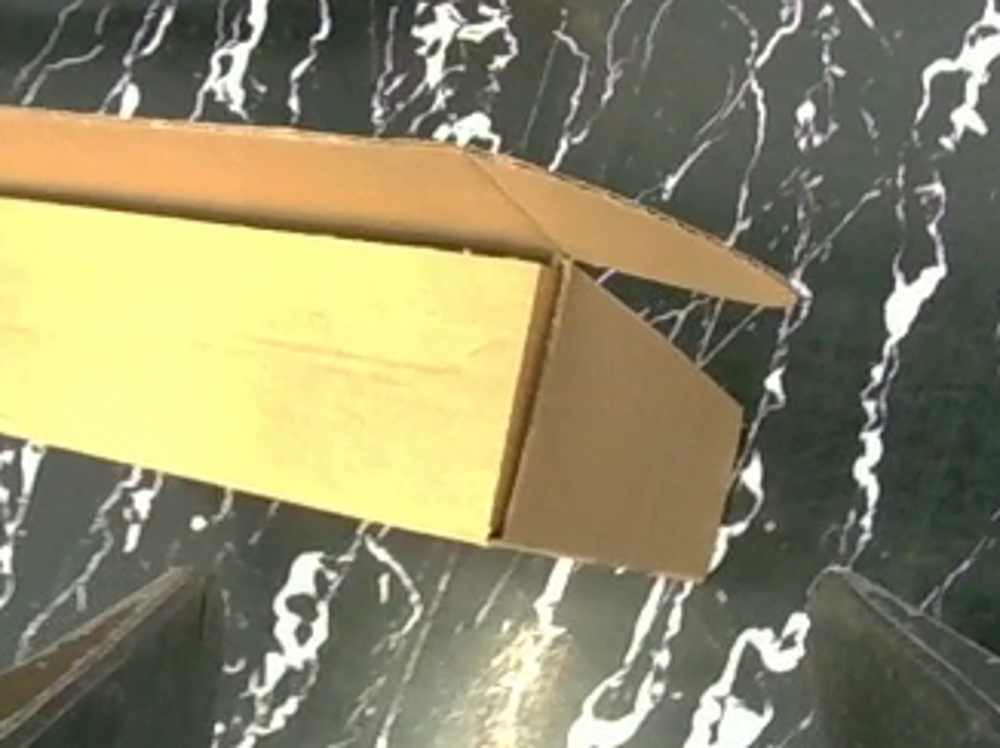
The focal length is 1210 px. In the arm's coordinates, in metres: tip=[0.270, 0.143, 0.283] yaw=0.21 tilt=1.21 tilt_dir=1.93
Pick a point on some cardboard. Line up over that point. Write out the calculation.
Cardboard: at (323, 320)
Going straight down, the gripper lands at: (811, 734)
Offset right in the image ≈ -0.071 m
Offset up in the image ≈ 0.076 m
Image right, in the arm's axes = (cos(yaw), sin(yaw)) = (cos(0.21), sin(0.21)) = (0.978, 0.208)
Image up, in the arm's axes = (-sin(yaw), cos(yaw)) = (-0.208, 0.978)
Move = offset right * image right + offset up * image up = -0.071 * (0.978, 0.208) + 0.076 * (-0.208, 0.978) = (-0.085, 0.060) m
New position = tip + move = (0.270, 0.143) + (-0.085, 0.060) = (0.185, 0.203) m
Length of the move = sqrt((-0.085)^2 + 0.060^2) = 0.104 m
Lined up before moving (within 0.02 m)? 0.104 >= 0.02, so no
